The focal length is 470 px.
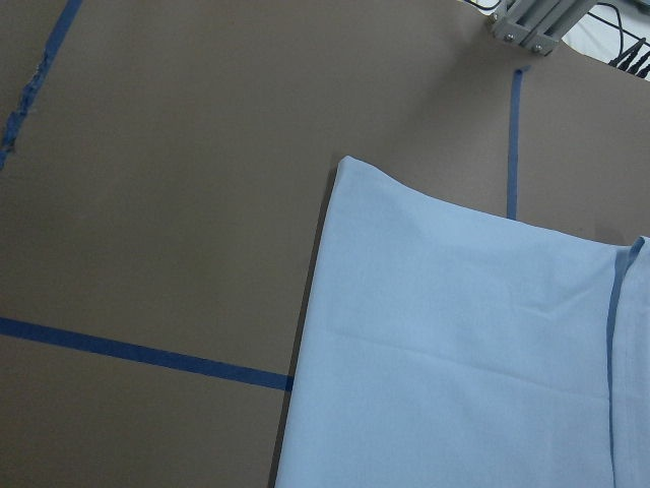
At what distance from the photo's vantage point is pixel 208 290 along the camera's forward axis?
32.8 centimetres

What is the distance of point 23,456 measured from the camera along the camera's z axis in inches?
10.67

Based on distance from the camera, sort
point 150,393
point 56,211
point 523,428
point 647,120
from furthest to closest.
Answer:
point 647,120
point 523,428
point 56,211
point 150,393

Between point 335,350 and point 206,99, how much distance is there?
8.66 inches

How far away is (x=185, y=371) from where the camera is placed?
0.308 meters

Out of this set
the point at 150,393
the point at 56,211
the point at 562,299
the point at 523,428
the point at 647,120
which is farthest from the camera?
the point at 647,120

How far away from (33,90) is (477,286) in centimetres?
36.8

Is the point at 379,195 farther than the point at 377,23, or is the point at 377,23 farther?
the point at 377,23

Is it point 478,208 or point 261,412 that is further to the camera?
point 478,208

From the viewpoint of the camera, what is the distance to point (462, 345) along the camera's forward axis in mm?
363

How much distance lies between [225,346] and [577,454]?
279 millimetres

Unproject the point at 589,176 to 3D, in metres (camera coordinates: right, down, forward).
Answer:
(0.257, -0.068, 0.459)

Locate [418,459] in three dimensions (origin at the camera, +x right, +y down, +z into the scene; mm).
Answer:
(65, 147, 328)

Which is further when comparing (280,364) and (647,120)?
(647,120)

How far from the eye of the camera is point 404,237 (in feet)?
1.252

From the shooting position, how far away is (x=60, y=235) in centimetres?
31.5

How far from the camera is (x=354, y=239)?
36.9 cm

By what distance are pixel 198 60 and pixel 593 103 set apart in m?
0.399

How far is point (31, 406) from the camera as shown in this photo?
11.01 inches

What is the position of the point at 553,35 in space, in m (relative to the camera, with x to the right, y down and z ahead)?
(0.226, -0.210, 0.468)

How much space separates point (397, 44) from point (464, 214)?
0.578 ft

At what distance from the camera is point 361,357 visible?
33.8 cm

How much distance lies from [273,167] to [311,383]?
0.167 m
